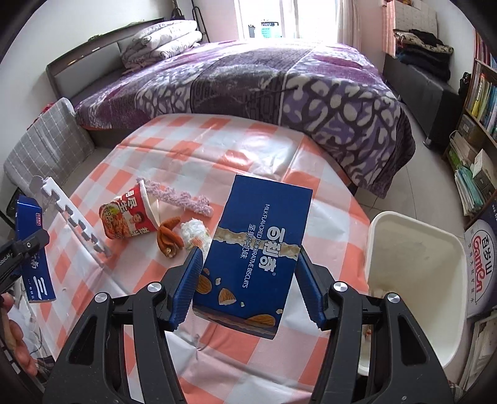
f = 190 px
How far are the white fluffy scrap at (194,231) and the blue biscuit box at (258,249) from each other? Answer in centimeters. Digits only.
12.4
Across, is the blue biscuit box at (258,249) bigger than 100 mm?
No.
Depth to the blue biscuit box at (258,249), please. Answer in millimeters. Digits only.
110
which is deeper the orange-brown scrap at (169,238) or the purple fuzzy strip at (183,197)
purple fuzzy strip
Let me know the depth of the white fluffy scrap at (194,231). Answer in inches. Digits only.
8.4
